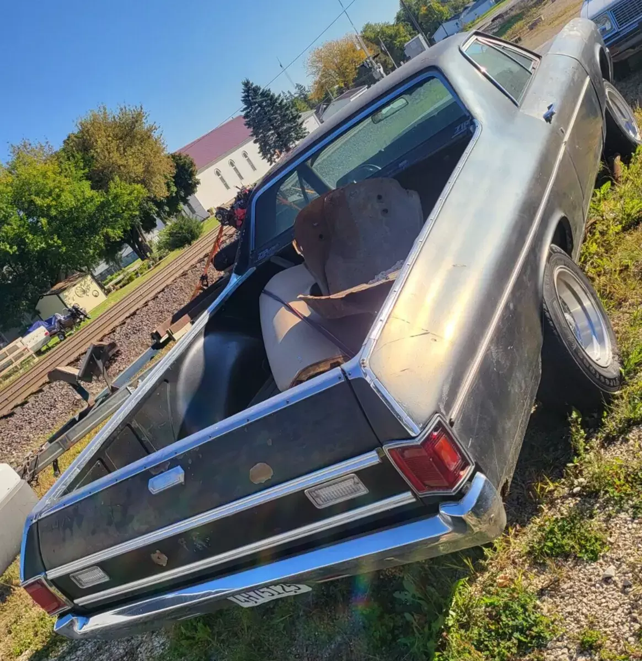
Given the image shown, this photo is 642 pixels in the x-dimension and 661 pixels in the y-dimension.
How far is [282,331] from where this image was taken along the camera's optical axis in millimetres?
2801

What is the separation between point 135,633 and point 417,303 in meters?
1.89

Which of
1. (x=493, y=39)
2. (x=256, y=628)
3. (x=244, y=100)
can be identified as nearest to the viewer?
(x=256, y=628)

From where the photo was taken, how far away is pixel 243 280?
3547mm

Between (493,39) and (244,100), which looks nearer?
(493,39)

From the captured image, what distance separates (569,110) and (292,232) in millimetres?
1849

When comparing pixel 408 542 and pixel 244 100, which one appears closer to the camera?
pixel 408 542

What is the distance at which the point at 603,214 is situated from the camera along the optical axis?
3.93 m

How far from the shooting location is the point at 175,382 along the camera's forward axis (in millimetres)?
3066

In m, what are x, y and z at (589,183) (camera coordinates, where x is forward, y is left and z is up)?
(3.39, -1.66, 0.91)

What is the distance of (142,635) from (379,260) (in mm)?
2537

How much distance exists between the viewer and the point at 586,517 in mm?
2158

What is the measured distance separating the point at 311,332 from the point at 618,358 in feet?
4.91

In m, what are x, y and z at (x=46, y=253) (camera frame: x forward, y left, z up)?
(33.41, 16.71, 4.68)

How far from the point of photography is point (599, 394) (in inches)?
95.6

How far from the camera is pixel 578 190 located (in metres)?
3.08

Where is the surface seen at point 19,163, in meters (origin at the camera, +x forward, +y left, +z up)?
(35.62, 19.57, 10.81)

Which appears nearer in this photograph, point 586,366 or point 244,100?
point 586,366

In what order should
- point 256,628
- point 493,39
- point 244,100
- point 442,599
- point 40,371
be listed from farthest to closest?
1. point 244,100
2. point 40,371
3. point 493,39
4. point 256,628
5. point 442,599

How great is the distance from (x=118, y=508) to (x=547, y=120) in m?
2.88

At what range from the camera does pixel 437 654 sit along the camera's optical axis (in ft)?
6.63

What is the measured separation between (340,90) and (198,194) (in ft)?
114

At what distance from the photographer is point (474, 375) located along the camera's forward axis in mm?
1791
